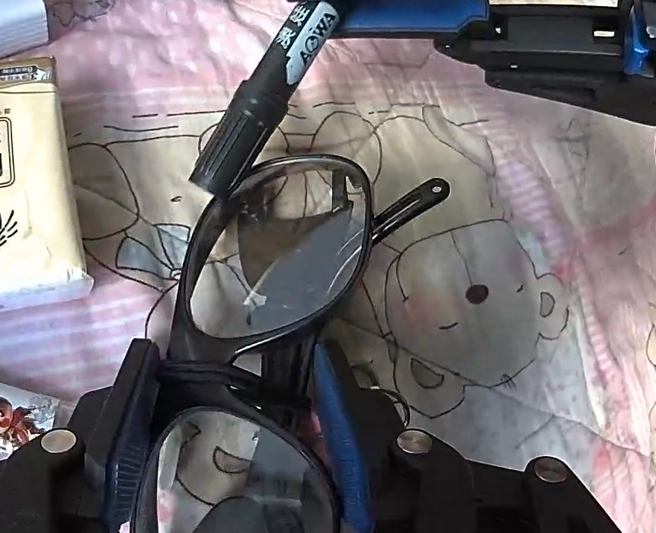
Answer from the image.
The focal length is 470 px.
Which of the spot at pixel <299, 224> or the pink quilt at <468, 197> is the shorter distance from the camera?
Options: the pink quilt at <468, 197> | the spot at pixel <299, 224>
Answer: the spot at pixel <299, 224>
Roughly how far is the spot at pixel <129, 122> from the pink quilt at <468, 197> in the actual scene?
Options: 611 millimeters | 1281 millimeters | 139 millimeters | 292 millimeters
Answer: 139 millimeters
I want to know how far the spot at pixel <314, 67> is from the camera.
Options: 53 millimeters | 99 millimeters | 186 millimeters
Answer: 186 millimeters
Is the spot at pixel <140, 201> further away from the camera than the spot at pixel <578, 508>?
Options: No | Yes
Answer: Yes
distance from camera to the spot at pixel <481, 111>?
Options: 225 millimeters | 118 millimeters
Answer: 225 millimeters
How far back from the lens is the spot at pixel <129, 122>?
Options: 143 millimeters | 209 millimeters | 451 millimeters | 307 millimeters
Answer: 143 millimeters
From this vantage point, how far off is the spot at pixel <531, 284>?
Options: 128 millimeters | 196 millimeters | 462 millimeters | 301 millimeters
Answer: 196 millimeters
